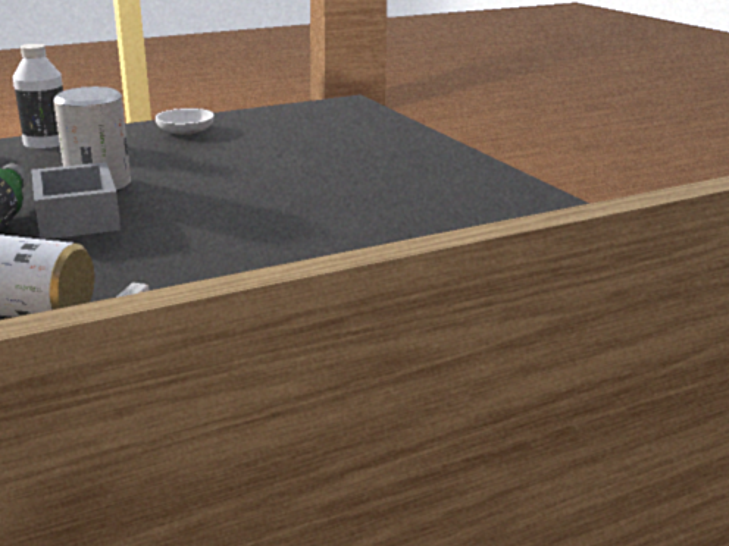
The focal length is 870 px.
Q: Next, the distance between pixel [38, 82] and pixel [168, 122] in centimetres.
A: 17.3 centimetres
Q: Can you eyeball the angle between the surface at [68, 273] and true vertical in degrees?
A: 1°
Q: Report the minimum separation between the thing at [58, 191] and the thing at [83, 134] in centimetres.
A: 0.9 centimetres
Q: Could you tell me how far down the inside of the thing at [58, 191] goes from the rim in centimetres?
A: 3.4 centimetres
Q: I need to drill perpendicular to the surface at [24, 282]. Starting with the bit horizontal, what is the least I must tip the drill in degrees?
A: 22°
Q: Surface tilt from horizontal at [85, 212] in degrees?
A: 90°
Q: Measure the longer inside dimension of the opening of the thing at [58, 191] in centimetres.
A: 8.3 centimetres
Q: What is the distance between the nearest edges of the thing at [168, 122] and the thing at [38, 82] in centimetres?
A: 11.8 centimetres
